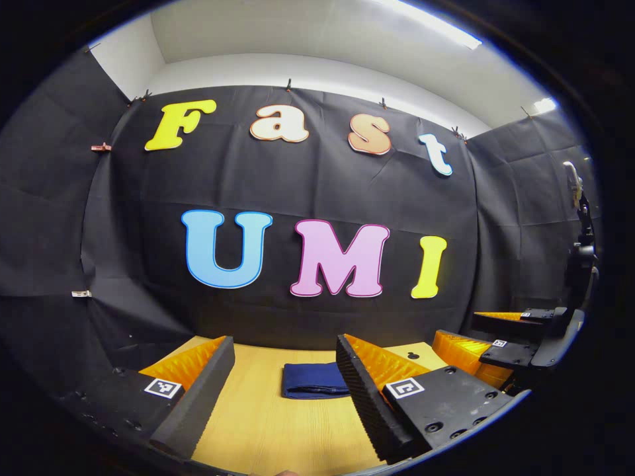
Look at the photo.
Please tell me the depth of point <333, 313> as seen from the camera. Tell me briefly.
About 782 millimeters.
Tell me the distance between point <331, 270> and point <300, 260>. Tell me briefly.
Roughly 119 millimeters in a straight line.
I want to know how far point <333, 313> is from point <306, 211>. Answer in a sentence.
It's about 456 millimeters.
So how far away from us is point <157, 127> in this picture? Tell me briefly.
Approximately 675 millimeters.
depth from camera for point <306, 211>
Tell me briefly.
Maybe 762 millimeters.
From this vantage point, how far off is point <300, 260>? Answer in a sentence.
The camera is 750 millimeters from point <300, 260>.
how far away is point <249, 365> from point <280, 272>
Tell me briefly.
Just about 428 millimeters.
